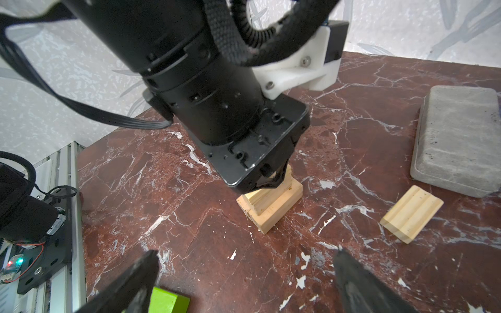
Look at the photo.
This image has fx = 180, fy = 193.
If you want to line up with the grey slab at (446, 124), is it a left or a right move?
right
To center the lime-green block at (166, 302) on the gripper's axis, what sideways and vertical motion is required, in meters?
left: 0.080 meters; down: 0.124 meters
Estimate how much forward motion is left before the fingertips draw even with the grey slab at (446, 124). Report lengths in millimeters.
approximately 156 millimeters
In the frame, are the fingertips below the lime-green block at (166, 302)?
no
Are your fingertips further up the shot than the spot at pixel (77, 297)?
yes
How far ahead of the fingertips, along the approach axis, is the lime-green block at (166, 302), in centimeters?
approximately 4.1 centimeters
